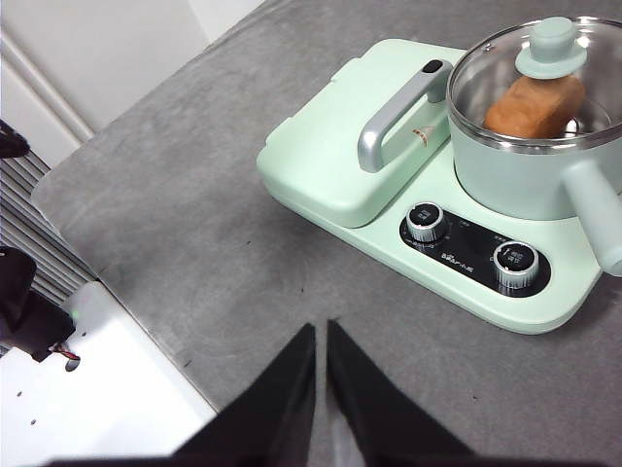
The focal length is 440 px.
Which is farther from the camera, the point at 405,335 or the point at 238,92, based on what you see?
the point at 238,92

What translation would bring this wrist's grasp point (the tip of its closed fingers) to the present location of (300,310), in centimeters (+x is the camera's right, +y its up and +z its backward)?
(-2.0, -5.4, -34.3)

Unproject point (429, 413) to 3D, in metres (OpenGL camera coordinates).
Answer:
(0.092, -0.151, -0.367)

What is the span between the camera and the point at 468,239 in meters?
0.388

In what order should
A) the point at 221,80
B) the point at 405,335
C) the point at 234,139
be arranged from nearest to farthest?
the point at 405,335, the point at 234,139, the point at 221,80

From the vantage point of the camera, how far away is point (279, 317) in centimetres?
46.8

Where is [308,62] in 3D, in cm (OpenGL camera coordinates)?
(-1.8, 29.7, -77.0)

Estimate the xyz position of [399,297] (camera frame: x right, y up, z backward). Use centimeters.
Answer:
(8.1, -6.5, -43.9)

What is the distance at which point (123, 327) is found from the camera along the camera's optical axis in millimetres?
528

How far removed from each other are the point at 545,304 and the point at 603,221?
7.7cm

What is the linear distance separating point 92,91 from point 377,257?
1.319 meters

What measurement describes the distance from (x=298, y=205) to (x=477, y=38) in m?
0.409

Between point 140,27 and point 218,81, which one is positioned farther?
point 140,27

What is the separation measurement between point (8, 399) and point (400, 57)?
0.617 metres

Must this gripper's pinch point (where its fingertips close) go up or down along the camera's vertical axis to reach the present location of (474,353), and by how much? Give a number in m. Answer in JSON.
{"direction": "down", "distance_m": 0.077}

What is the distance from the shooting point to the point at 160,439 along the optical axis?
0.426 meters

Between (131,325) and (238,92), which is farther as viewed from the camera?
(238,92)

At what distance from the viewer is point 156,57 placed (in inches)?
57.33

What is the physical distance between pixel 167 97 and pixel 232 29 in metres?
0.231

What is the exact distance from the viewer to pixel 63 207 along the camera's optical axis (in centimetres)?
72.3

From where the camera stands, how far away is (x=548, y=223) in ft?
1.232

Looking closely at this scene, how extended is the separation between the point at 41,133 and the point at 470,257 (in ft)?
4.742

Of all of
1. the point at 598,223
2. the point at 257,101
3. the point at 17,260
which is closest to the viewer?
the point at 598,223

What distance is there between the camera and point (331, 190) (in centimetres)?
43.6

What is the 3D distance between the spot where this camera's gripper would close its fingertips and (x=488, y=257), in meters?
0.286

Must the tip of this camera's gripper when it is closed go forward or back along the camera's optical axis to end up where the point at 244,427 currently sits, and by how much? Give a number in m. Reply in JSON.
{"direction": "back", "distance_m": 0.050}

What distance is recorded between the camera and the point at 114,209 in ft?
2.226
